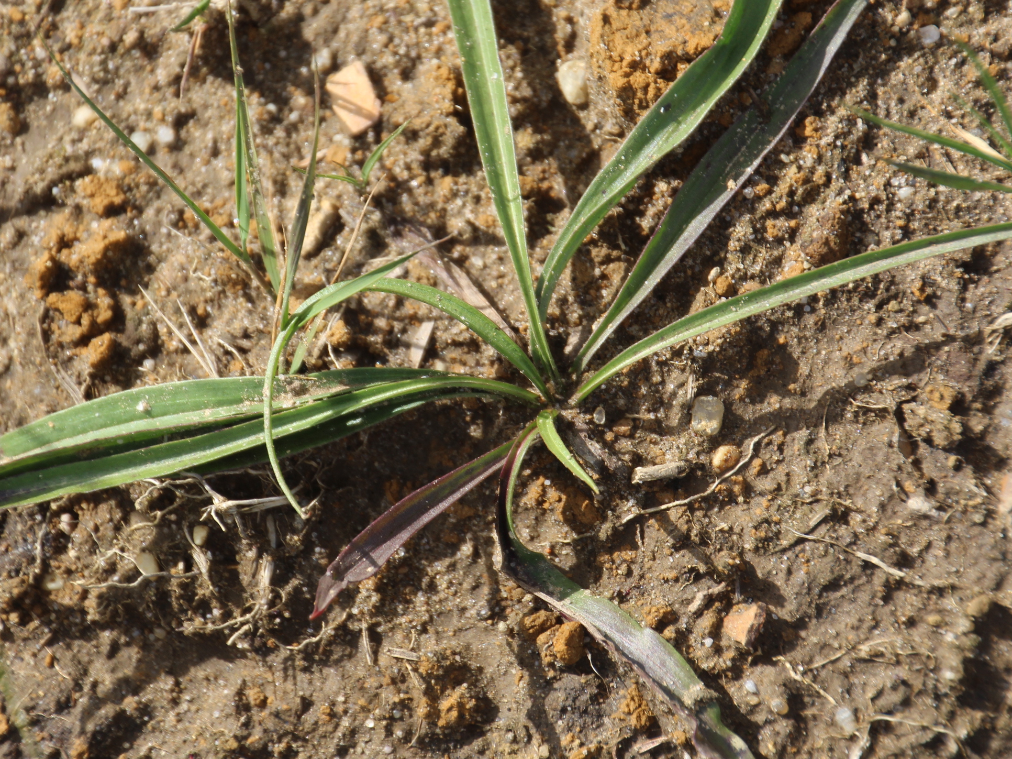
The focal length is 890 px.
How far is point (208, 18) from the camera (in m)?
0.170
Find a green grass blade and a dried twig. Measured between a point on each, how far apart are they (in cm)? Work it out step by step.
Green grass blade: at (183, 450), depth ≈ 15.7 cm
Dried twig: at (704, 492), depth ≈ 15.7 cm
Gap across the image ≈ 9.2 cm
Depth gap = 15.7 − 15.7 = 0.0 cm
Straight-line distance = √(gap across the image² + depth gap²) = √(9.2² + 0.0²) = 9.2 cm
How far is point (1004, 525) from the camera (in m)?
0.144
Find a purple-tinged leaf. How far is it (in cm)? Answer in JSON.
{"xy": [401, 526], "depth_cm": 15.5}
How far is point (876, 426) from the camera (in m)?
0.152
